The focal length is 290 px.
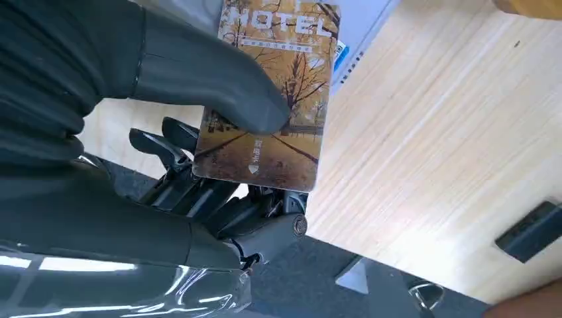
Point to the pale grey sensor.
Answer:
(361, 40)

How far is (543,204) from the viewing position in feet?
0.901
